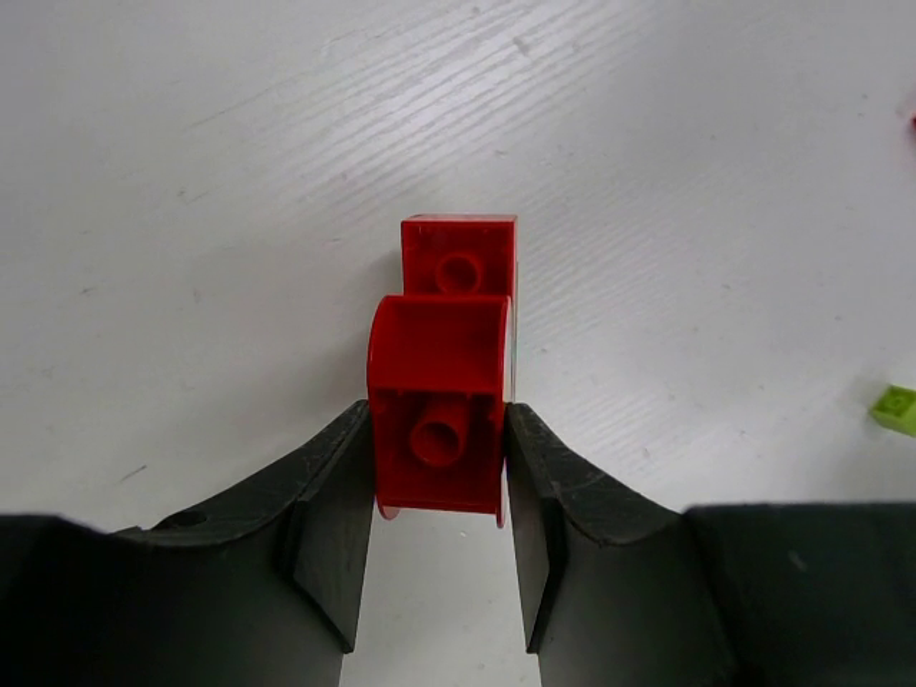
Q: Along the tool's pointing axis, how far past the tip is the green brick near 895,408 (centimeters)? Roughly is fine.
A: Around 5 cm to go.
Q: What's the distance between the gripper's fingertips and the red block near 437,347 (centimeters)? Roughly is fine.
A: Close to 2 cm.
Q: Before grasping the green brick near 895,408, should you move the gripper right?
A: Yep.
